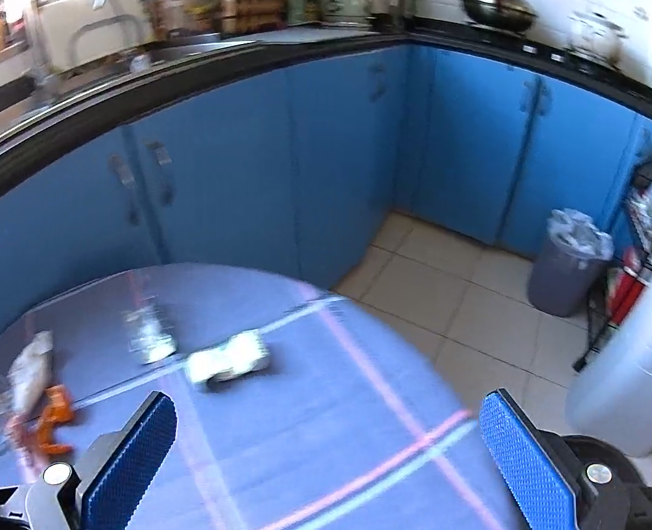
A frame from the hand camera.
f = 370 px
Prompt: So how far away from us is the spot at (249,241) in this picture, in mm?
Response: approximately 762 mm

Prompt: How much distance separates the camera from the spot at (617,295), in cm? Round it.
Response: approximately 84 cm

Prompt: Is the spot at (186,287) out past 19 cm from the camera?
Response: yep

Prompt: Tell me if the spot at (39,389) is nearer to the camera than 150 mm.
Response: nope

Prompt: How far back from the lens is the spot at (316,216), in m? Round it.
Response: approximately 0.98 m

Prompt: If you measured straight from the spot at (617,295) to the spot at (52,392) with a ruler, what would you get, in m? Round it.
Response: approximately 1.25 m

